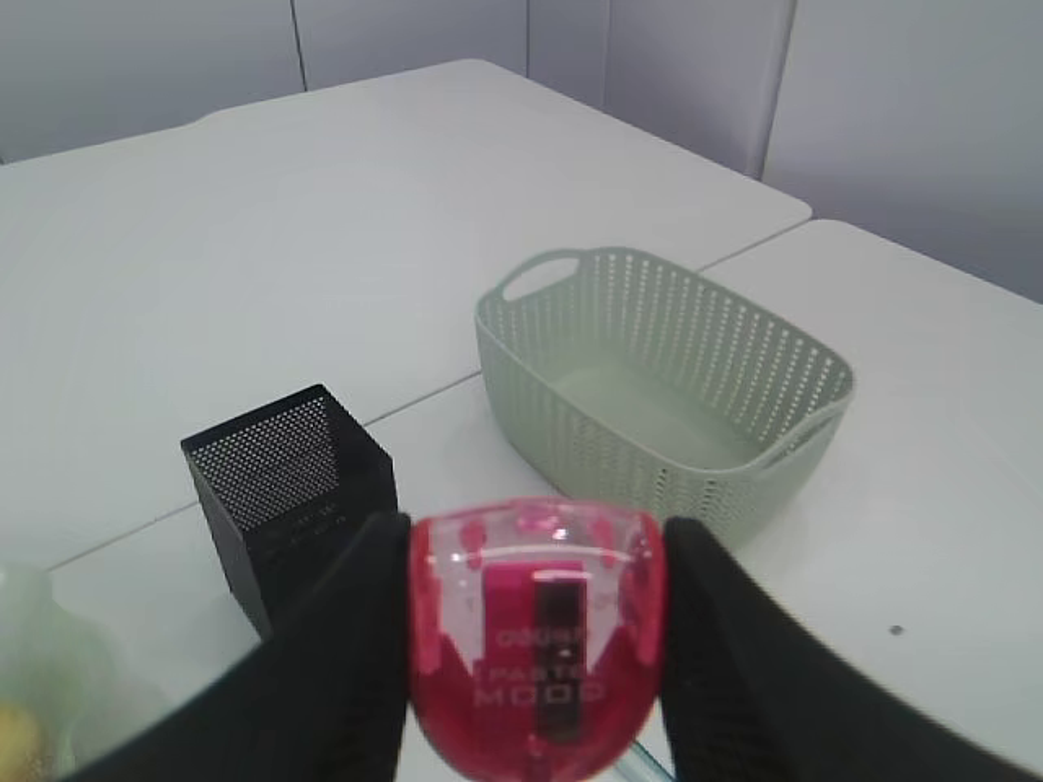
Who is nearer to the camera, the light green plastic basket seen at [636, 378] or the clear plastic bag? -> The clear plastic bag
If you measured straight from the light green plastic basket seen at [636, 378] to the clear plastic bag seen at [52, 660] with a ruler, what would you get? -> 15.5 inches
